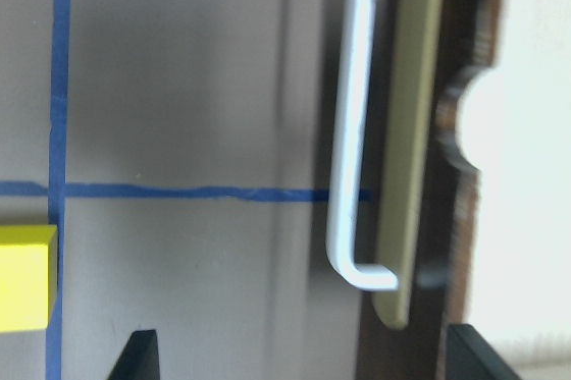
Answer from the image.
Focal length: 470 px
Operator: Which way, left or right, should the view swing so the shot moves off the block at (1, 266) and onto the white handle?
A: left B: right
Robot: B
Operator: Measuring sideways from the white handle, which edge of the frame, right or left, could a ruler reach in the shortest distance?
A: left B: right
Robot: B
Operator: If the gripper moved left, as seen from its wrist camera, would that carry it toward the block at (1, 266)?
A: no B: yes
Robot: B
